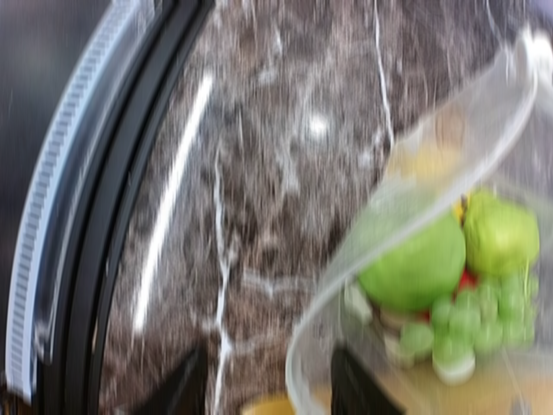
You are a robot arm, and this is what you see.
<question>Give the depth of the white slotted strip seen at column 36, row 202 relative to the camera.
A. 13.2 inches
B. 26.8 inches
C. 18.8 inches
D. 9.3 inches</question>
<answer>D</answer>
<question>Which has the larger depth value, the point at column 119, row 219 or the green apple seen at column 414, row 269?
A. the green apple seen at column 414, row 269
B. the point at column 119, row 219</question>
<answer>B</answer>
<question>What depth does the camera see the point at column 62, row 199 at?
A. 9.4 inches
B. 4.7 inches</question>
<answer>A</answer>
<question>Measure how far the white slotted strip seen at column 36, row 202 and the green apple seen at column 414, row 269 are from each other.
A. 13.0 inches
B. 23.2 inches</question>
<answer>A</answer>
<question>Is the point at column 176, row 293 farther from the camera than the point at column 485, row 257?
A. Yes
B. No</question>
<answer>A</answer>
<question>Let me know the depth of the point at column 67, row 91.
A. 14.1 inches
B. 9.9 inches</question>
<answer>B</answer>
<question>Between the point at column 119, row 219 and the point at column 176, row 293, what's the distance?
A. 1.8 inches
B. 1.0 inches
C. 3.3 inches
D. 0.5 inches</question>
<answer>C</answer>
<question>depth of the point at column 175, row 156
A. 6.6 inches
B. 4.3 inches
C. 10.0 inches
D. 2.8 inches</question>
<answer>C</answer>
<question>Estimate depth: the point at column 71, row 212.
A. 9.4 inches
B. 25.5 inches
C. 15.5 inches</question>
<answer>A</answer>
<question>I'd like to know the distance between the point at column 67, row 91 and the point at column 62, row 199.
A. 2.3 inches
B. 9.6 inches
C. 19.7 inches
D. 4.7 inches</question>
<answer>D</answer>
